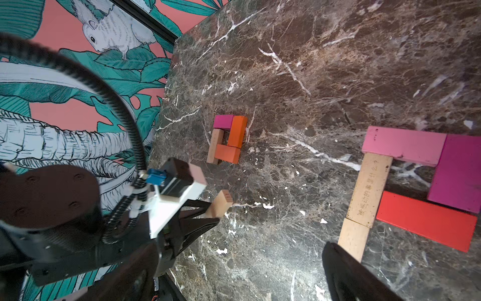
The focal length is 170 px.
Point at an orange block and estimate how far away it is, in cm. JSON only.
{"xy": [239, 120], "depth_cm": 34.1}
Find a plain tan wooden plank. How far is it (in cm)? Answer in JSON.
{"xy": [376, 163], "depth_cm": 18.7}
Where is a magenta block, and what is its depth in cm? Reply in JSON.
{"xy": [223, 121], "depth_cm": 37.4}
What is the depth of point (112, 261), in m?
0.194
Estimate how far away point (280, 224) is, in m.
0.262
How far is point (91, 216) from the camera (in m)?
0.146
